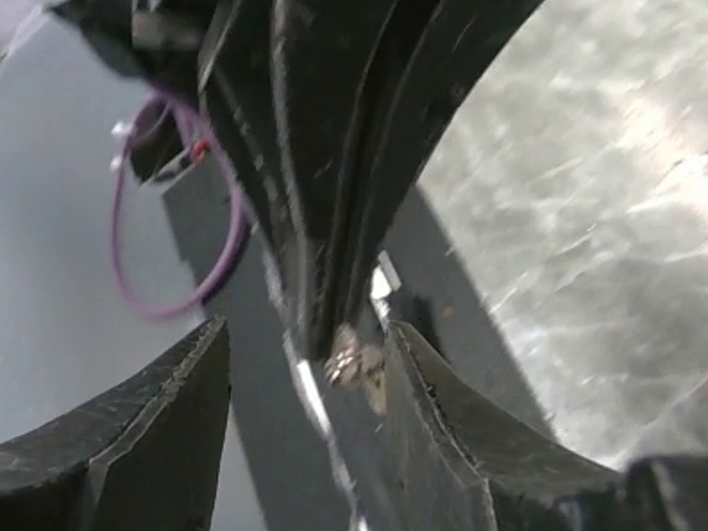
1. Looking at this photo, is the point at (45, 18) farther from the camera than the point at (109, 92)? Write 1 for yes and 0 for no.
1
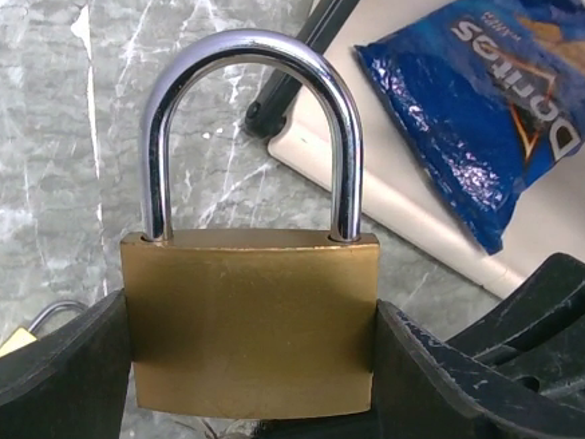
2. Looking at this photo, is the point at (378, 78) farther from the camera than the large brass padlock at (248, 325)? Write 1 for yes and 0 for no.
1
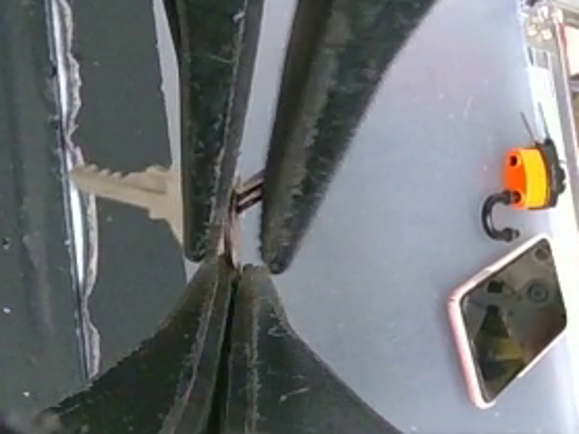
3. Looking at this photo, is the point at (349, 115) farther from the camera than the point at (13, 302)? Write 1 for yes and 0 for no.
0
